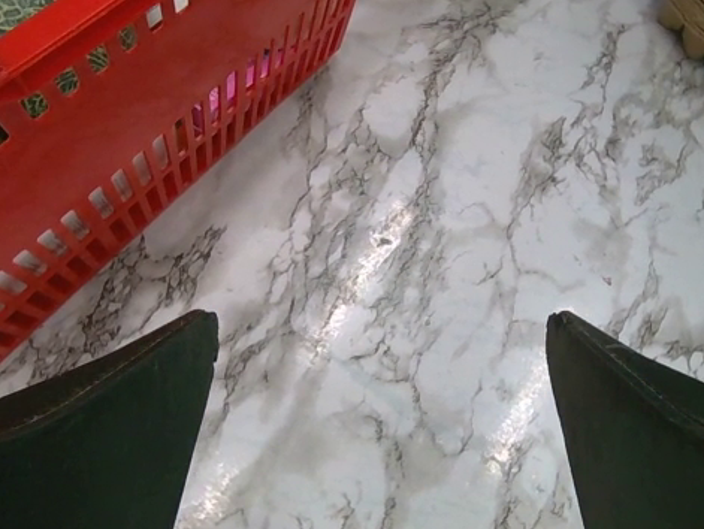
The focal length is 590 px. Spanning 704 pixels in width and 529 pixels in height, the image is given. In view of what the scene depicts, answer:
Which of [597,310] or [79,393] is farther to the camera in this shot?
[597,310]

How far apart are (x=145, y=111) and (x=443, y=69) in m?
0.291

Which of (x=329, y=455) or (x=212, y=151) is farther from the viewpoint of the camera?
(x=212, y=151)

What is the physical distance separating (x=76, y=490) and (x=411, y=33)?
0.501m

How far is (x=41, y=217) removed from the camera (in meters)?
0.297

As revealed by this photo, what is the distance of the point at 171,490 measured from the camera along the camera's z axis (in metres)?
0.126

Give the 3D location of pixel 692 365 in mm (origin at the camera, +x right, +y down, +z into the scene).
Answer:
(269, 80, 439)

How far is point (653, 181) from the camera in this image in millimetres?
494

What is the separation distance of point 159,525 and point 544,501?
34.2 cm

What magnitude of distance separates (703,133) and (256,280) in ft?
1.411

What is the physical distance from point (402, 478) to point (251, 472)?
0.323 feet

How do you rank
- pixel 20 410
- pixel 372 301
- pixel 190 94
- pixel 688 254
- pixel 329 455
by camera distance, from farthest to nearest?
pixel 688 254
pixel 372 301
pixel 329 455
pixel 190 94
pixel 20 410

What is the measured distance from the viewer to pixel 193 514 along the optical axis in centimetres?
37.2

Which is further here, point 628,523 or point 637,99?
point 637,99

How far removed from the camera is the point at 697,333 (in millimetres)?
448

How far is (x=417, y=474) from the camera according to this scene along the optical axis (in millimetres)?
393

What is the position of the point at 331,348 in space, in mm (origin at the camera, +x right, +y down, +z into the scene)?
(-14, 59, 416)

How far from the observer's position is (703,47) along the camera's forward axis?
52.2 centimetres

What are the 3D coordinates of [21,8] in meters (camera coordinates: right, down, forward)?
(-0.162, -0.127, 0.299)

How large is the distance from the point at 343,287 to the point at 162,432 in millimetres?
314

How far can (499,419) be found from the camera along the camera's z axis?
16.15 inches

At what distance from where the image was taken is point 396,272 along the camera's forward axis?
0.440m

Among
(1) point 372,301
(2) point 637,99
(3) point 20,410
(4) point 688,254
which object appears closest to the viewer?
(3) point 20,410
